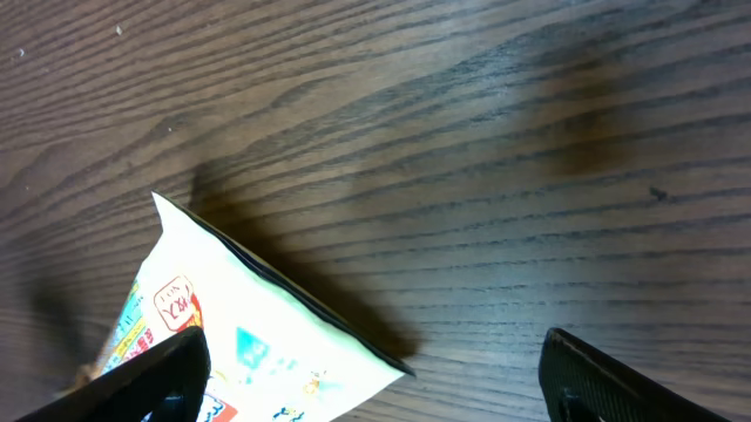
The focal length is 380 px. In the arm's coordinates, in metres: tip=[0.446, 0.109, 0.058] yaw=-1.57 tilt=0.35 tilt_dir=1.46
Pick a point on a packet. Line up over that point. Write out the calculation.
Packet: pixel (298, 369)
Going straight down, the gripper lands at: (429, 239)
Gap right in the image: about -0.050 m
Gap up in the image: about -0.064 m
Image right, in the arm's axes = (cos(yaw), sin(yaw)) = (cos(-1.57), sin(-1.57)) = (0.001, -1.000)
Image up, in the arm's axes = (-sin(yaw), cos(yaw)) = (1.000, 0.001)
Move = gap right * image right + gap up * image up = -0.050 * (0.001, -1.000) + (-0.064) * (1.000, 0.001) = (-0.064, 0.050) m
New position = tip + move = (0.446, 0.109) + (-0.064, 0.050) = (0.382, 0.159) m
Distance to move = sqrt((-0.064)^2 + 0.050^2) = 0.081 m
Lined up before moving (within 0.02 m)? 0.081 >= 0.02, so no
